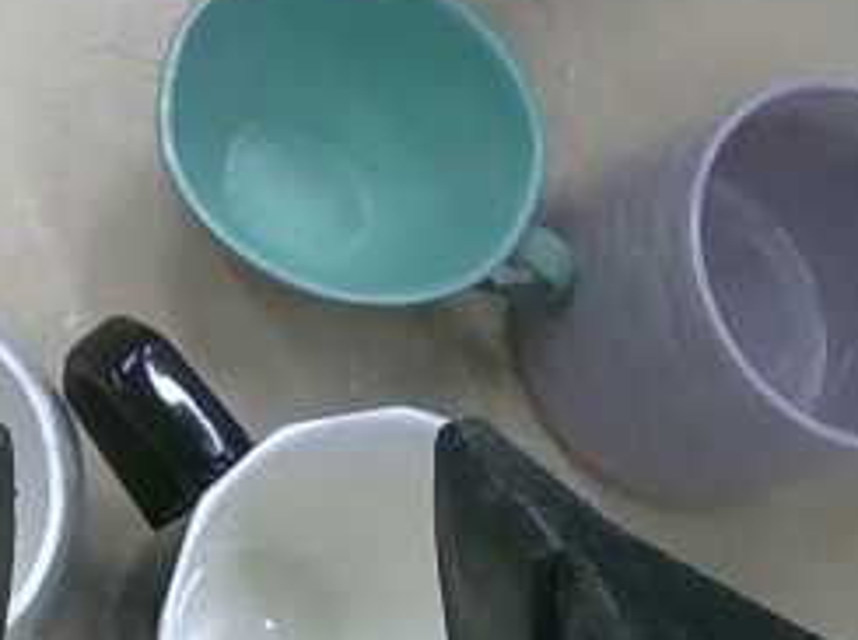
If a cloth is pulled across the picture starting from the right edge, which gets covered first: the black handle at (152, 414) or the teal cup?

the teal cup

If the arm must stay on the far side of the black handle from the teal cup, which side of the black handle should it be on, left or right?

left

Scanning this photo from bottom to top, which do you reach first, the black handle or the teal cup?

the black handle

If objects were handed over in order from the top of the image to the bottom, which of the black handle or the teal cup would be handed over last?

the black handle

